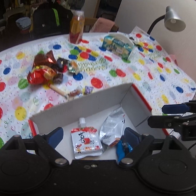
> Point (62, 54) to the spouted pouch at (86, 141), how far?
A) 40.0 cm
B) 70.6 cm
A
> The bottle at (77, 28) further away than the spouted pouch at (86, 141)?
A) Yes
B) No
A
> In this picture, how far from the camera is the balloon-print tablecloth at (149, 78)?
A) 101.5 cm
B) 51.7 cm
B
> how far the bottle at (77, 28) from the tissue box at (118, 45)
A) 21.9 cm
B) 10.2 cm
A
